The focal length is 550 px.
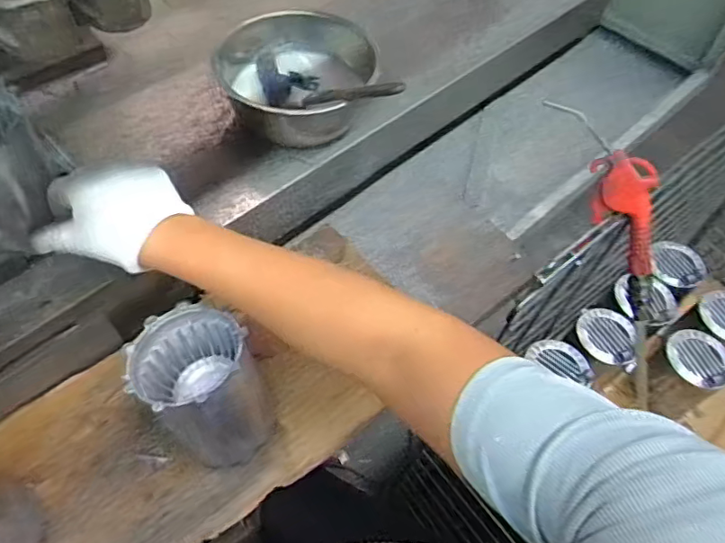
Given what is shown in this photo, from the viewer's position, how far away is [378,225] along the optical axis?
2.206ft

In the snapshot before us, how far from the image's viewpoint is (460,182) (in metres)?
0.801

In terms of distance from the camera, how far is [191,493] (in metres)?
0.486

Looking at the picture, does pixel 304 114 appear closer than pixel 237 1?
Yes

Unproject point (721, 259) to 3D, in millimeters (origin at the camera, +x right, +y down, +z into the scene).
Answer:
(1087, -38, 1688)

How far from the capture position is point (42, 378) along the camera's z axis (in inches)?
20.82

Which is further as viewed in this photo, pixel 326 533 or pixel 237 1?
pixel 237 1

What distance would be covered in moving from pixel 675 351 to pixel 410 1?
666 mm

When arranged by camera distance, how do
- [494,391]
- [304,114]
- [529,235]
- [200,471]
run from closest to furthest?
[494,391] < [200,471] < [304,114] < [529,235]

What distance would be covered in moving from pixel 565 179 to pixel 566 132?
0.089 m

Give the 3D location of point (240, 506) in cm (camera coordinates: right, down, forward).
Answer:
(-10.6, 20.5, 48.2)

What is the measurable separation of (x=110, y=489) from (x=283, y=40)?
54.1 centimetres

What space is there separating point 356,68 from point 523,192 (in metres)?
0.308

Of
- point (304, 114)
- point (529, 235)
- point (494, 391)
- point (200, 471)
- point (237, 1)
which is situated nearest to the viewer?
point (494, 391)

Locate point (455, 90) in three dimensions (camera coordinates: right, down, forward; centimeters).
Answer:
(14.5, -28.3, 85.1)

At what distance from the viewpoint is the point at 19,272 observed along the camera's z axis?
0.478 m

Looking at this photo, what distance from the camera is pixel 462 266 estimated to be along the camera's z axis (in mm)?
644

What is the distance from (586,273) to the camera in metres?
0.716

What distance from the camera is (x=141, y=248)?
0.426m

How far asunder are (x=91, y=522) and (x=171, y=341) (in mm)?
167

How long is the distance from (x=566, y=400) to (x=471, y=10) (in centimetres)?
68.2

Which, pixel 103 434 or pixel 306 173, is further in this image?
pixel 306 173

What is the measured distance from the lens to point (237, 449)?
0.479 m
